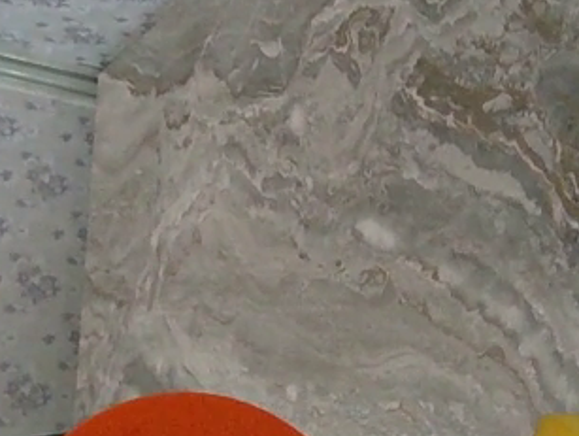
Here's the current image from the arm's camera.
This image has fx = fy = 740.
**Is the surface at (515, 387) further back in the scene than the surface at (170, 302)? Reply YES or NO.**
NO.

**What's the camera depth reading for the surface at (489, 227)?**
35.0 cm.

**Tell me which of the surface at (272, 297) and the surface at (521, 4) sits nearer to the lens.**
The surface at (521, 4).

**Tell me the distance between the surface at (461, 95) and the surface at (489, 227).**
7.0 cm.

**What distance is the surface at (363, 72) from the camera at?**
43.7 cm.

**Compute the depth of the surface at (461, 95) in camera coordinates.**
37.4 cm.

